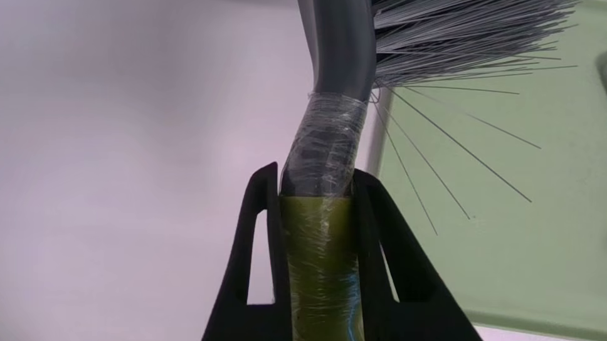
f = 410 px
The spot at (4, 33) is 0.000 meters above the tabletop.
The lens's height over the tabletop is 0.330 meters.
